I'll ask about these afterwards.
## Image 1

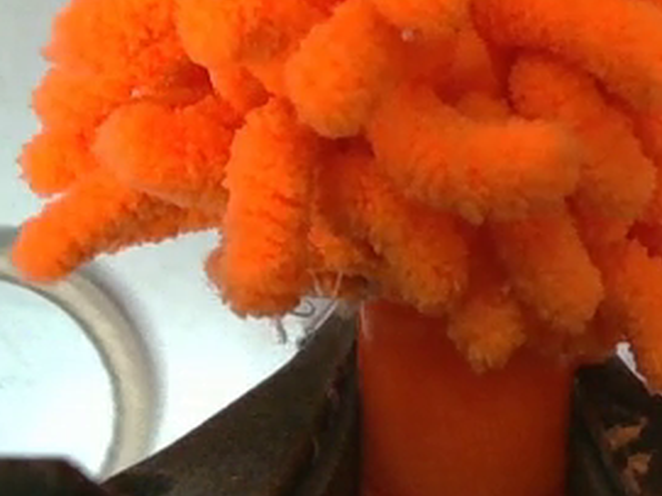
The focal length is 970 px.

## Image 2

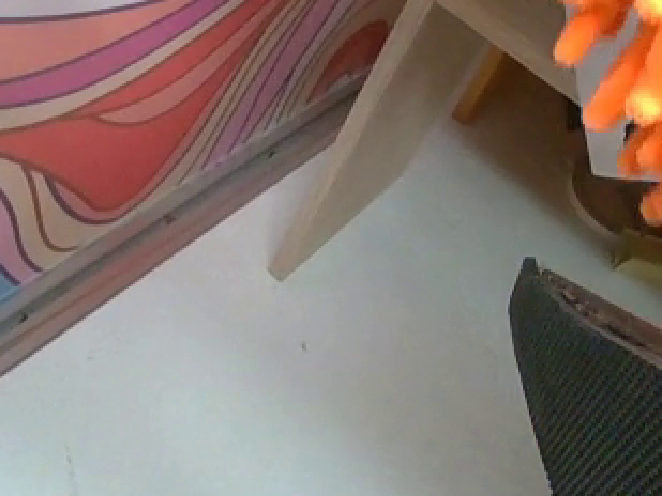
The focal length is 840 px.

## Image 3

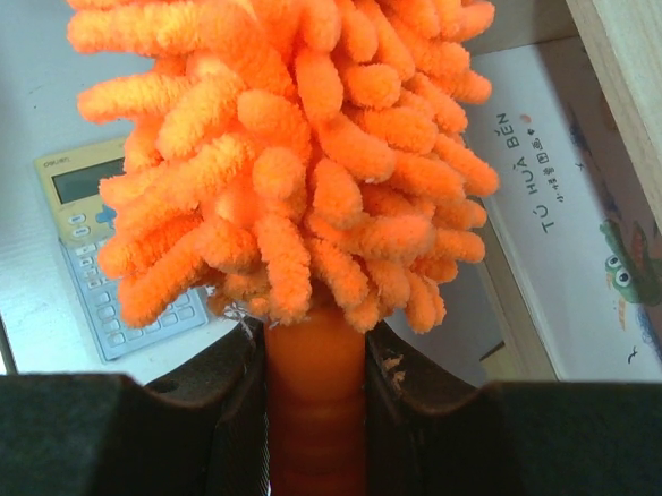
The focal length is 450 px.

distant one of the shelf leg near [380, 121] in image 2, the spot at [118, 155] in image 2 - the spot at [118, 155] in image 2
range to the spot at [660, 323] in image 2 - 640mm
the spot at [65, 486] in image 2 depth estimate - 434mm
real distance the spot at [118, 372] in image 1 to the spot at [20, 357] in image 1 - 36mm
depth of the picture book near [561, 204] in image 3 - 299mm
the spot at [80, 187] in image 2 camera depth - 511mm
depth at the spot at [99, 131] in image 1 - 92mm
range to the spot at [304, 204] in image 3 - 81mm
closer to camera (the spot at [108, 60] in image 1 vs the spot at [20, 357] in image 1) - the spot at [108, 60] in image 1
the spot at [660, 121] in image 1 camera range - 90mm
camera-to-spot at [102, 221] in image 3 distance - 332mm
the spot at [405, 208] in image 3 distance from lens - 88mm
